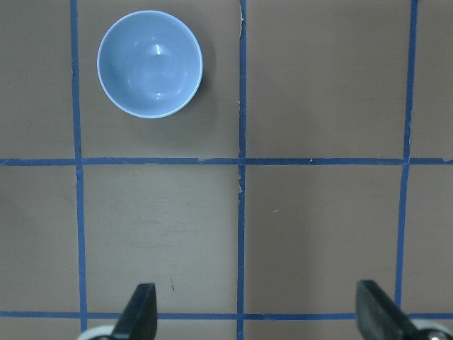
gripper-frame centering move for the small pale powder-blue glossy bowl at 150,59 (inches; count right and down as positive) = [-5, -7]
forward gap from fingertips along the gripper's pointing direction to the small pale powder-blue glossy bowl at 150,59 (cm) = 32
